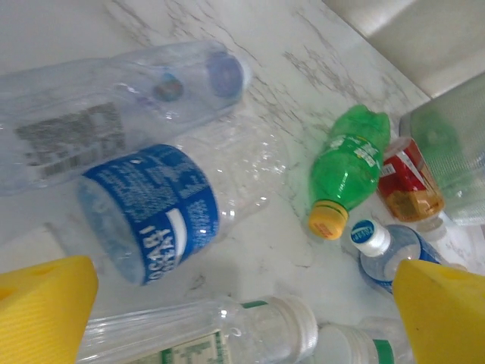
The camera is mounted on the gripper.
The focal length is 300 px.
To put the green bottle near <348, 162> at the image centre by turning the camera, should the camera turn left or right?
Right.
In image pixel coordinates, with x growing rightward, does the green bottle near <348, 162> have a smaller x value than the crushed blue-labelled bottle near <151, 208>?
No.
